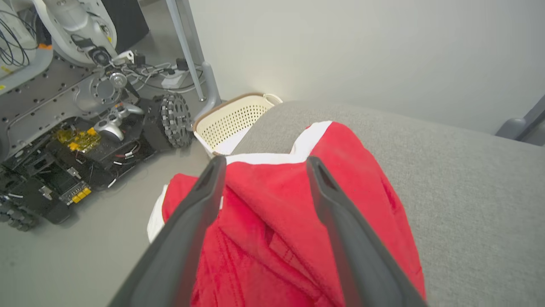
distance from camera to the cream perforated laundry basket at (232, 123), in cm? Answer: It's about 74.6 cm away.
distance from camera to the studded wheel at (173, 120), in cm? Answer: It's about 71.9 cm away.
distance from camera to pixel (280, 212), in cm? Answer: It's about 14.7 cm away.
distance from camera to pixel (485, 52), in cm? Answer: It's about 44.3 cm away.
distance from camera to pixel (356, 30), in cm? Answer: It's about 52.6 cm away.
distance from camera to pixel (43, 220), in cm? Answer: It's about 65.2 cm away.
